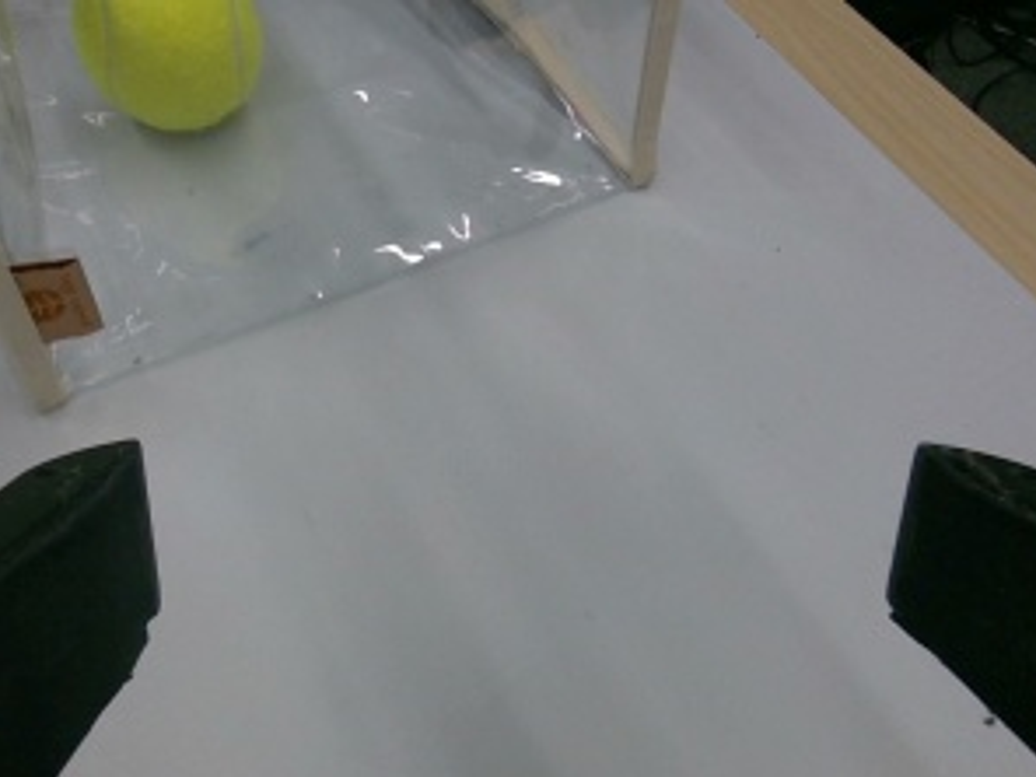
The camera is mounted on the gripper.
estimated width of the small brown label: 1.8 centimetres
